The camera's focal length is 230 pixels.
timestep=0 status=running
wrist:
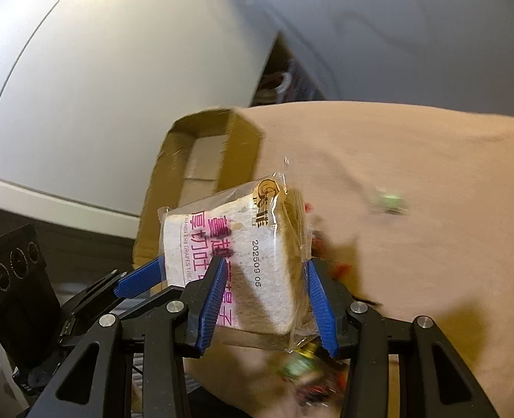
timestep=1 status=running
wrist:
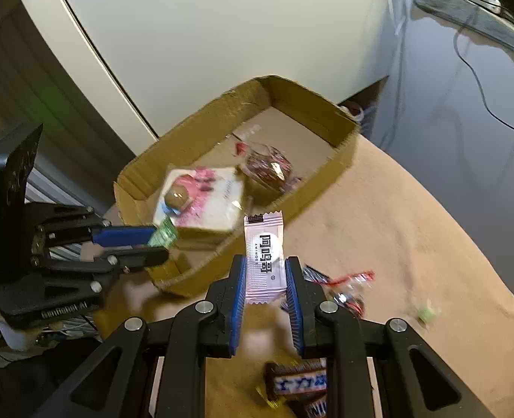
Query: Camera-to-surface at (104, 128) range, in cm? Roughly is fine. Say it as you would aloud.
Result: thirty-four centimetres
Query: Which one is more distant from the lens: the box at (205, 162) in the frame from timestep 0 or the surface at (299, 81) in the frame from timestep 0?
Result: the surface at (299, 81) in the frame from timestep 0
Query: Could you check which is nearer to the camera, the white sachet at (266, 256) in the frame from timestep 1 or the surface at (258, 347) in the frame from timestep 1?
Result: the white sachet at (266, 256) in the frame from timestep 1
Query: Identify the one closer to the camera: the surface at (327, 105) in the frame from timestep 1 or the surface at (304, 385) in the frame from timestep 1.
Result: the surface at (304, 385) in the frame from timestep 1
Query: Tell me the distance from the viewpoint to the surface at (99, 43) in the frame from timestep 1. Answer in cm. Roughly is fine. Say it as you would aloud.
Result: sixteen centimetres
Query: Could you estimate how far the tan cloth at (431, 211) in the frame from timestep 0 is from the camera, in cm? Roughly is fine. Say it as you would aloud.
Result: sixteen centimetres
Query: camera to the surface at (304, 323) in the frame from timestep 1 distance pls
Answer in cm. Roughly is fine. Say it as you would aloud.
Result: seven centimetres
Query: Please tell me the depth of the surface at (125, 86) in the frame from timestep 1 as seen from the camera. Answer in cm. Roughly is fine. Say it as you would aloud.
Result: twenty-two centimetres
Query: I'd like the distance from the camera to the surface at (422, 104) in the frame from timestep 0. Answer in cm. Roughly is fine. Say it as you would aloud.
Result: fifty-eight centimetres
